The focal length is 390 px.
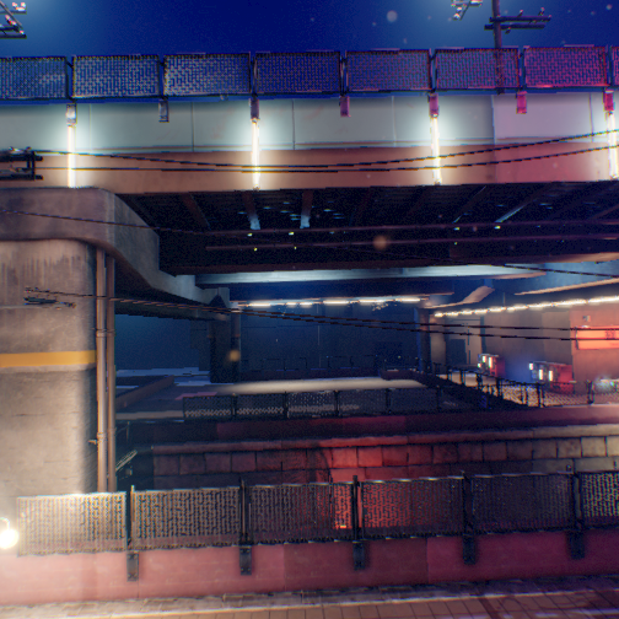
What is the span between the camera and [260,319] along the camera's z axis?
5155 cm

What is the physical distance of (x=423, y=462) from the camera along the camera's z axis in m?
19.1

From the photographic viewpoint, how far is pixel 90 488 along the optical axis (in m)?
9.89

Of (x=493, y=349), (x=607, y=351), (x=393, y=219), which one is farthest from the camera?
(x=493, y=349)

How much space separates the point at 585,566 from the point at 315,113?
12.6 metres

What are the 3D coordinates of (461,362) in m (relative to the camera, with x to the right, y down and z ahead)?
(20.40, 7.16, 53.84)

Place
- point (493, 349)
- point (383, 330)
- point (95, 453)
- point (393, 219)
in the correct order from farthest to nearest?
point (383, 330) → point (493, 349) → point (393, 219) → point (95, 453)

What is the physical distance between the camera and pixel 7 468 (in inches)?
372

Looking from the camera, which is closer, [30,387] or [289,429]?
[30,387]

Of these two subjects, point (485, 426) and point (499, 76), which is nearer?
point (499, 76)

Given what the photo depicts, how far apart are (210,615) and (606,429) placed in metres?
20.1

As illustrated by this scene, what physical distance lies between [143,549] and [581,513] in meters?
9.09

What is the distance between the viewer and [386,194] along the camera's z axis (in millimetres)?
12293

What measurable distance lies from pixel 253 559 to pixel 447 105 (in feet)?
40.9

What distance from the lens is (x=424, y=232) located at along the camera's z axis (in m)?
14.5

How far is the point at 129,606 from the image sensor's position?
7820 millimetres

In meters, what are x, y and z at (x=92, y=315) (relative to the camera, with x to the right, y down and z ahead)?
(-5.65, 0.13, 10.04)

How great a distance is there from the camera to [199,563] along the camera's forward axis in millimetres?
8163

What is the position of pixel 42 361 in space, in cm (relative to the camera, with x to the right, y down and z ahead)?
(-664, 129, 956)

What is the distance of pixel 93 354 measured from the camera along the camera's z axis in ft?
32.9

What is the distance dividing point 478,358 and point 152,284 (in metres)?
35.3

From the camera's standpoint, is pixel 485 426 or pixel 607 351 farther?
pixel 607 351

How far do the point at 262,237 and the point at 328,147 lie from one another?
439 cm
